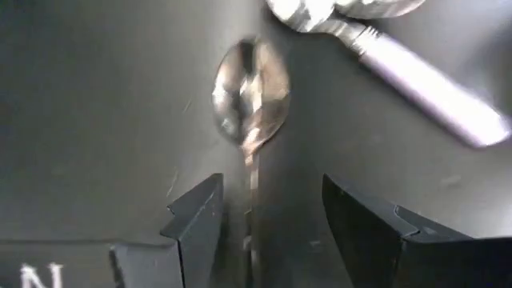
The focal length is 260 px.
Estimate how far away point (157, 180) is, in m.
0.128
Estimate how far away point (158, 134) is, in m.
0.136
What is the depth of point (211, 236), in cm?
8.4
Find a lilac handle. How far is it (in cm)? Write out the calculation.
Location: (470, 118)
Edges: (365, 45), (502, 140)
Apparent size = √((502 − 365)² + (140 − 45)²) = 167 px
Real size ≈ 8.8 cm
Distance from the camera = focal length × real size ÷ apparent size = 260 × 8.8 ÷ 167 = 13.7 cm
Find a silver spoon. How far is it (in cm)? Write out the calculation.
Location: (452, 105)
Edges: (382, 77), (403, 45)
Apparent size = √((403 − 382)² + (77 − 45)²) = 38 px
Real size ≈ 2.2 cm
Distance from the camera = focal length × real size ÷ apparent size = 260 × 2.2 ÷ 38 = 15.1 cm
